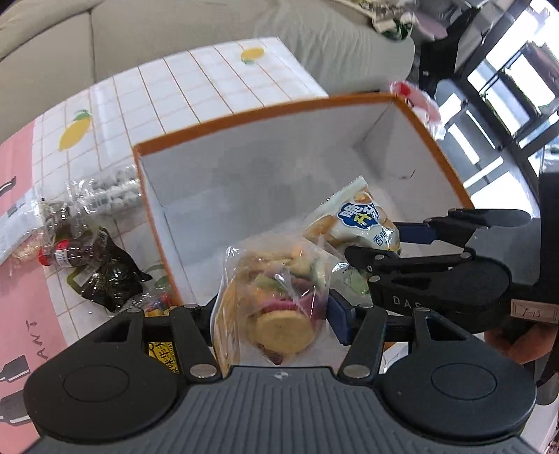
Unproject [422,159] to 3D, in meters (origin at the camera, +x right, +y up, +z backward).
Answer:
(0.170, 0.090, -0.272)

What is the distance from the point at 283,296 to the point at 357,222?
0.330 ft

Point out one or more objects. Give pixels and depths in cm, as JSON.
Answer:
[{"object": "orange-rimmed white box", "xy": [265, 115], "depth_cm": 21.2}]

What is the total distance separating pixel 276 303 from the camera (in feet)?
0.415

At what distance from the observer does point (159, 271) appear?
0.248 m

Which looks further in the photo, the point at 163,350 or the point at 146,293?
the point at 146,293

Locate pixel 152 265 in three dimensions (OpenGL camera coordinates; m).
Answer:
(-0.134, -0.033, -0.248)

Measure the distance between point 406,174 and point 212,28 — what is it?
0.478 m

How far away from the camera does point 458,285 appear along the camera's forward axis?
0.348ft

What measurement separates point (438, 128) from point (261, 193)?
2.441 feet

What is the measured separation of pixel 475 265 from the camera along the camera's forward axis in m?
0.113

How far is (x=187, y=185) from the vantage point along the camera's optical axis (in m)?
0.257

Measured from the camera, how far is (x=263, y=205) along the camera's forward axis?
11.70 inches

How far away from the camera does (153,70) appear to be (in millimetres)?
341

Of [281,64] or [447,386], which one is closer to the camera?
[447,386]

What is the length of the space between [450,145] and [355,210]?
1.927 m

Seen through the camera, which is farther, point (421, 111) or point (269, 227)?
point (421, 111)

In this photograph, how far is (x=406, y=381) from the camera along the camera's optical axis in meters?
0.052
